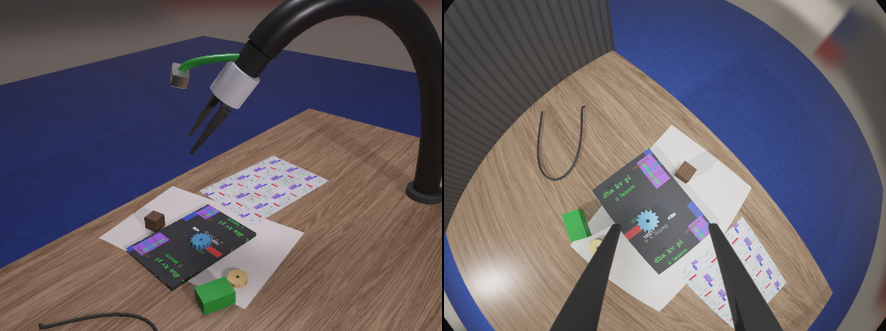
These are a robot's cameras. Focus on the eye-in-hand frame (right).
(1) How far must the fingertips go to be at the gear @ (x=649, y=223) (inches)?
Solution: It's 9.0 in.
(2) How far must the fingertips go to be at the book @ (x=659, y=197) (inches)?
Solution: It's 9.5 in.
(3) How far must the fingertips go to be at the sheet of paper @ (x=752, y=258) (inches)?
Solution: It's 14.7 in.
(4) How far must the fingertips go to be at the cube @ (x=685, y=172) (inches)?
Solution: It's 9.5 in.
